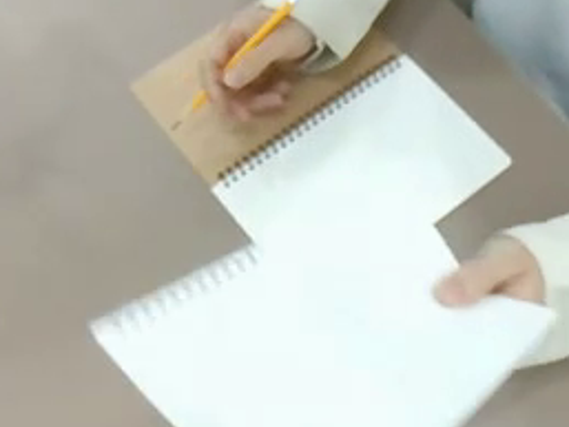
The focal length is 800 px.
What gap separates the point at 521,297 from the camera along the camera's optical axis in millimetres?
489

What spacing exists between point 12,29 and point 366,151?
15.21 inches

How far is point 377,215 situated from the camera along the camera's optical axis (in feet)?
2.097

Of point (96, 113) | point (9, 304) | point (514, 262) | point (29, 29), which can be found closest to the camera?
point (514, 262)

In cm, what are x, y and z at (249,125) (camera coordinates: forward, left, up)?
(68.9, 3.1, 7.6)

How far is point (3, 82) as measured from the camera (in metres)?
0.748

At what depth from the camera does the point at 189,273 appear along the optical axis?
0.639 meters

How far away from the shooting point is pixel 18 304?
64.7cm

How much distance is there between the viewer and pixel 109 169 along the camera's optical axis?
69.0 cm

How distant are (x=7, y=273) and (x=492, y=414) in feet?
1.352

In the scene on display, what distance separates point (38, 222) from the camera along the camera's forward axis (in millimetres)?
677

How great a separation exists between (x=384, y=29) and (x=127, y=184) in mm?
267

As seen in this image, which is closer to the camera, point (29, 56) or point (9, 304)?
point (9, 304)

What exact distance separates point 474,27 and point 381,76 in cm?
10.2

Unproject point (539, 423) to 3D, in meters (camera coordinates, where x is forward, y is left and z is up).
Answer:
(0.554, -0.185, -0.153)

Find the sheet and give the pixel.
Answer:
(315,361)

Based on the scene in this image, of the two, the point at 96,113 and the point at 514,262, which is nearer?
the point at 514,262

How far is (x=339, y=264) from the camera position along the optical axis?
622 millimetres
